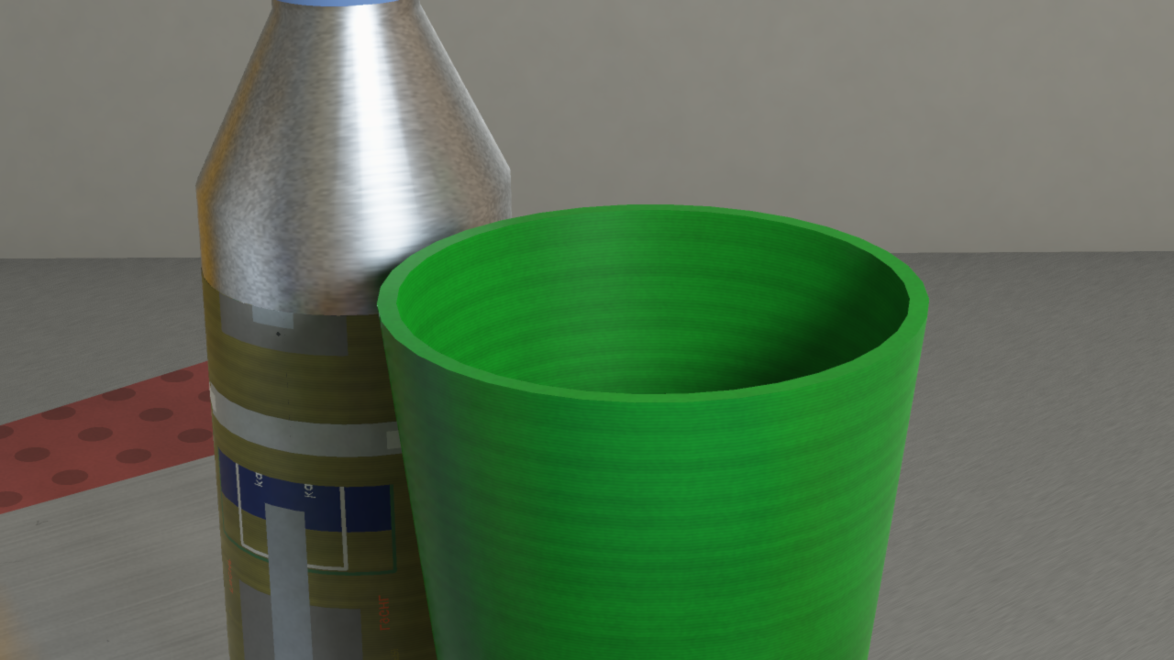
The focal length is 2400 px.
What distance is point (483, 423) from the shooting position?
349 mm

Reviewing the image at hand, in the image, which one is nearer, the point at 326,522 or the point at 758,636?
the point at 758,636

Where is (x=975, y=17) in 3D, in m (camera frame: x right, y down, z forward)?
(0.429, -0.345, 2.657)

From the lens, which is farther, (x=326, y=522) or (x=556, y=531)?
(x=326, y=522)

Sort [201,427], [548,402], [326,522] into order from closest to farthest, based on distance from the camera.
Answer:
[548,402] < [326,522] < [201,427]

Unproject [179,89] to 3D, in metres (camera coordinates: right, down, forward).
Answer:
(-0.456, -0.270, 2.691)

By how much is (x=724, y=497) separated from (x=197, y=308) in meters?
2.312

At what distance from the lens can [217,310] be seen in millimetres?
428

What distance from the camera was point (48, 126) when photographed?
2707mm

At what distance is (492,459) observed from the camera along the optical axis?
351 mm

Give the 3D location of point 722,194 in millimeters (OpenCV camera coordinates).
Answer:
(154, -154, 2735)

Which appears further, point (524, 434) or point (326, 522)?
point (326, 522)

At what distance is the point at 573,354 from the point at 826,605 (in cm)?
7.6

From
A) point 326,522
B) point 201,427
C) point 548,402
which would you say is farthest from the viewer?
point 201,427

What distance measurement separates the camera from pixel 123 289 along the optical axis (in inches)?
105.18

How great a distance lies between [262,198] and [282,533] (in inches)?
2.49

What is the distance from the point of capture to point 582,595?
355 mm

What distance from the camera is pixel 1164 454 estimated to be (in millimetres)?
2246

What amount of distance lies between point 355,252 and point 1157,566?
172.2 cm

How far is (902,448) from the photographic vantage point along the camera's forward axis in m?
0.374

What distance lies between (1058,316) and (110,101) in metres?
1.074

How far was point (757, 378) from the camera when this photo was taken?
1.367 ft

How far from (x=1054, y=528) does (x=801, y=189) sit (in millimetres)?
730
